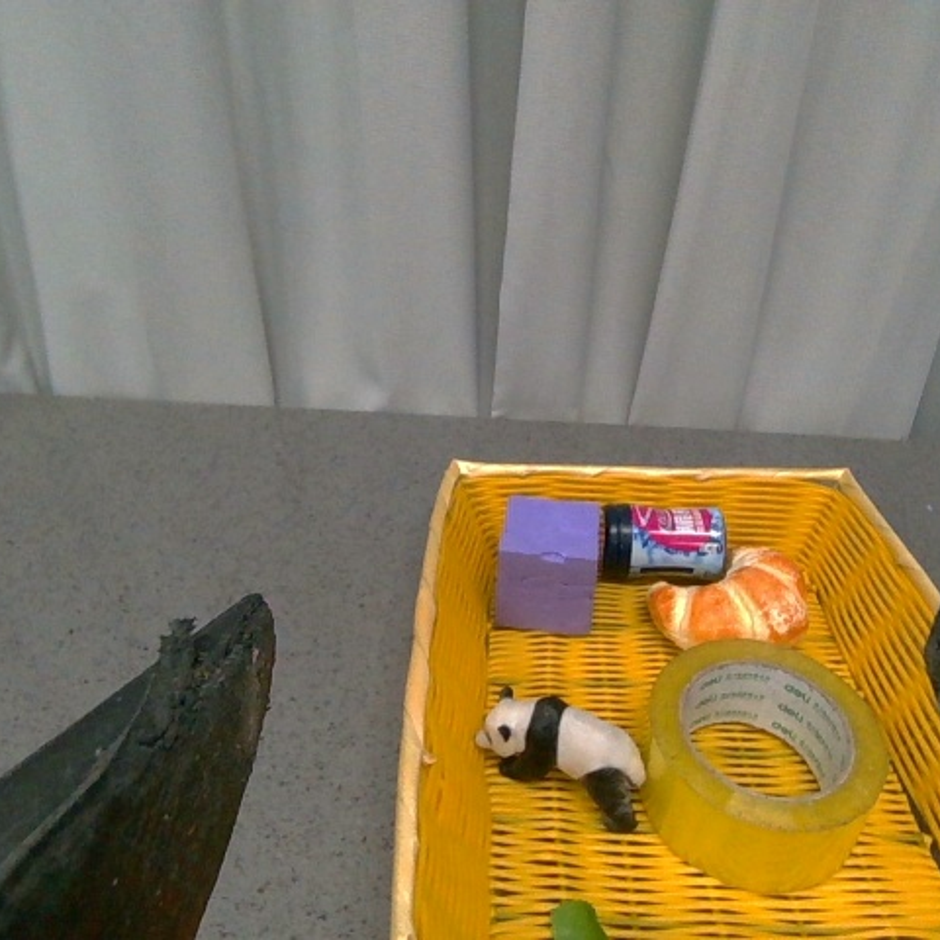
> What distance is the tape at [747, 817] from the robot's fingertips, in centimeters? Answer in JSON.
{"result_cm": 27.0}
